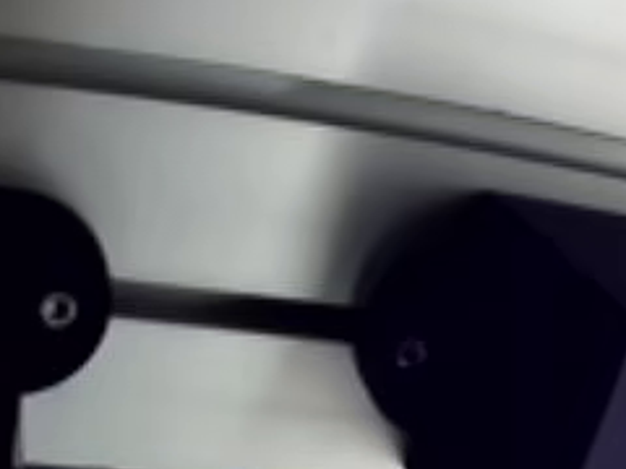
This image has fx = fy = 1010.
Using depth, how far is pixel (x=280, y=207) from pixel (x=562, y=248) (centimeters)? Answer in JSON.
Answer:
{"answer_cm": 6.2}
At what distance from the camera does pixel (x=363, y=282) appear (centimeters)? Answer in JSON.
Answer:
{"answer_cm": 23.0}
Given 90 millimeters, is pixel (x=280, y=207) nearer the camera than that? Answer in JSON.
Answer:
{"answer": false}
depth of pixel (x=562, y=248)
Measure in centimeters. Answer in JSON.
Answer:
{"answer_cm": 19.7}
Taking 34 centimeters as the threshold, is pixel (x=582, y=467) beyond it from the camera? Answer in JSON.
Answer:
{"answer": false}
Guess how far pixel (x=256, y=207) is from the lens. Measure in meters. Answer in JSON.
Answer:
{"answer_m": 0.218}
